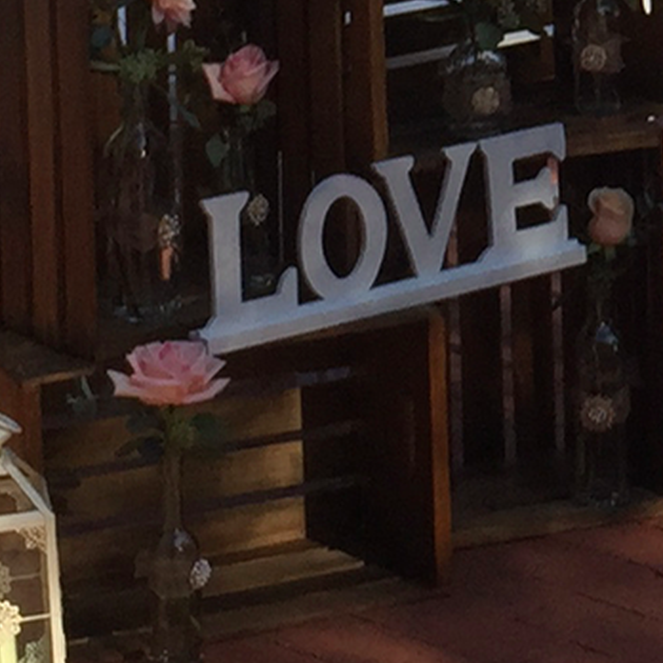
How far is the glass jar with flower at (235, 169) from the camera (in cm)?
315.8
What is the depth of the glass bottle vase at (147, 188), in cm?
312.3
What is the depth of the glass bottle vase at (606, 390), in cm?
349.0
